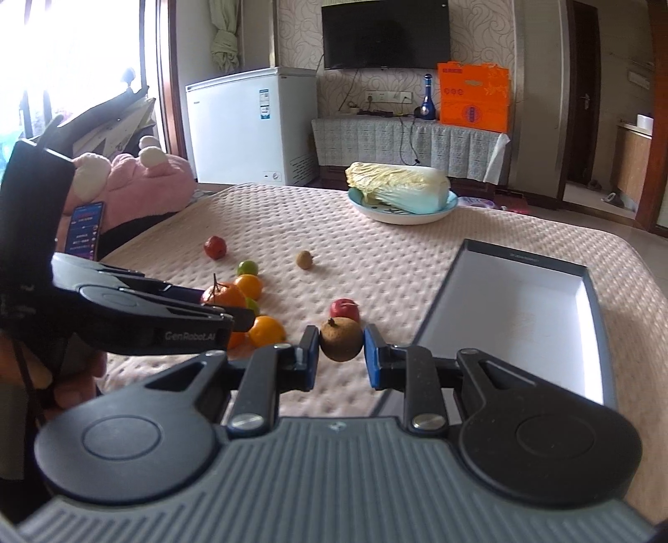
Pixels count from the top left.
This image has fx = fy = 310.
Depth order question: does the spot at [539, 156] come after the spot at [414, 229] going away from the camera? Yes
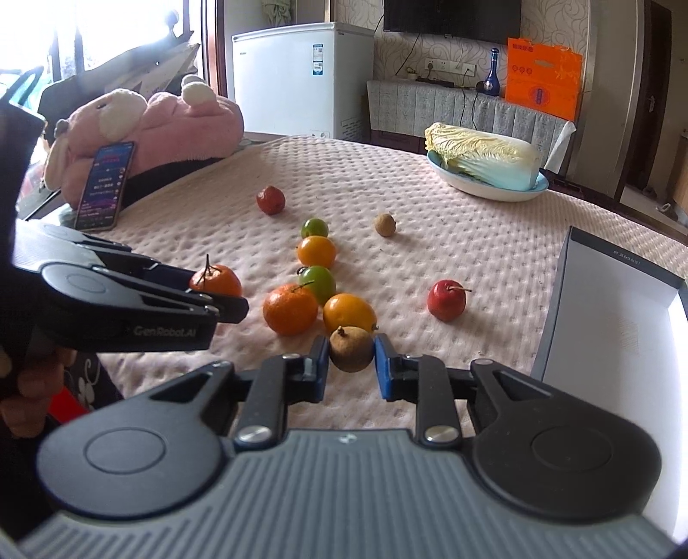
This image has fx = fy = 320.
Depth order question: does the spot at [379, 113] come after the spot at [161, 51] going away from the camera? Yes
